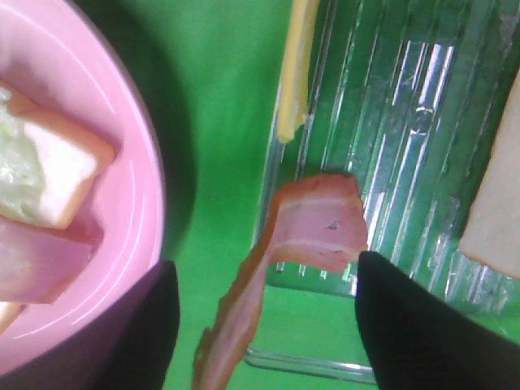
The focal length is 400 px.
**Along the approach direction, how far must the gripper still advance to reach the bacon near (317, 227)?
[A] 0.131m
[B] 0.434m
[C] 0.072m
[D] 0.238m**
C

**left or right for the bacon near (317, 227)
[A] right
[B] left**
A

